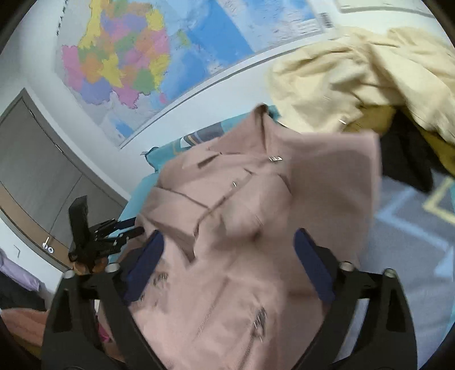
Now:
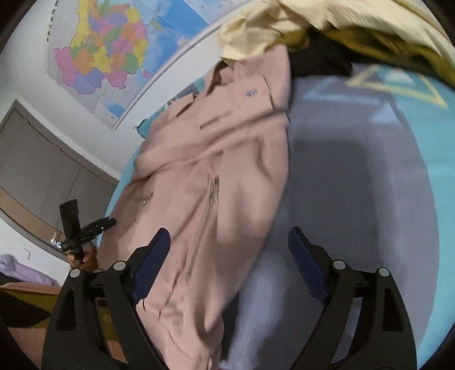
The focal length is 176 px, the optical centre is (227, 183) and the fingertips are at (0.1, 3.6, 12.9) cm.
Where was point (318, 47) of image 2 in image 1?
[406, 143]
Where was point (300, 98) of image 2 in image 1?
[373, 215]
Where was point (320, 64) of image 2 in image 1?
[401, 165]
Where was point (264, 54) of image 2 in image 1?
[341, 136]
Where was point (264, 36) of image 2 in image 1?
[344, 106]
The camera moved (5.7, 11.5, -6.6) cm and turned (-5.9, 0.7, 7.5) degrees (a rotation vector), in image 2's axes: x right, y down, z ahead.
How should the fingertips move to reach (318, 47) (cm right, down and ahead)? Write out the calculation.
Match in image 1: (406, 143)
Lens distortion: too large to triangulate
Depth by eye ≈ 16.6 cm
Right of the camera ≈ 12.8 cm
Down from the camera ≈ -19.2 cm
From the fingertips = (right, down, depth) - fingertips = (12.8, -19.2, 16.6) - (0.1, 3.6, 12.9) = (12.7, -22.8, 3.7) cm
Between the fingers? no
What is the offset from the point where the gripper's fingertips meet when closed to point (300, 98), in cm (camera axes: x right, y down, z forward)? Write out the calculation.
Match in image 1: (373, 215)
Lens distortion: too large to triangulate
Depth by eye ≈ 20.6 cm
Right of the camera ≈ 10.0 cm
Down from the camera ≈ -11.6 cm
From the fingertips = (right, down, depth) - fingertips = (10.0, -11.6, 20.6) - (0.1, 3.6, 12.9) = (9.9, -15.2, 7.7) cm
Between the fingers? no
